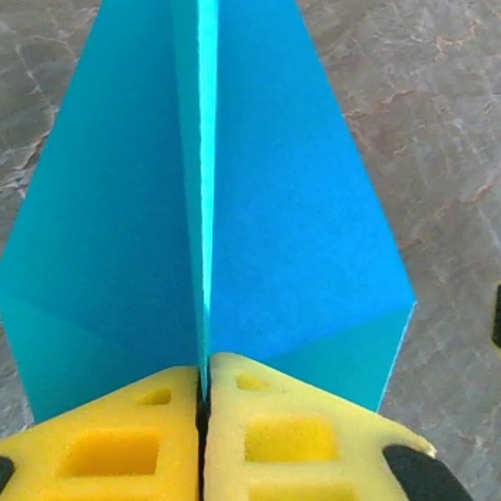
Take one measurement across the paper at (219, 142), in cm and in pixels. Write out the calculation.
Physical span ≈ 6.6 cm
Endpoints: (19, 214), (337, 101)
Span in pixels = √((337 − 19)² + (214 − 101)²) = 337 px
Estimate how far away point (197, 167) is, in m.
0.079
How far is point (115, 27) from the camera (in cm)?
11.9
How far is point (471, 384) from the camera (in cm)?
22.5
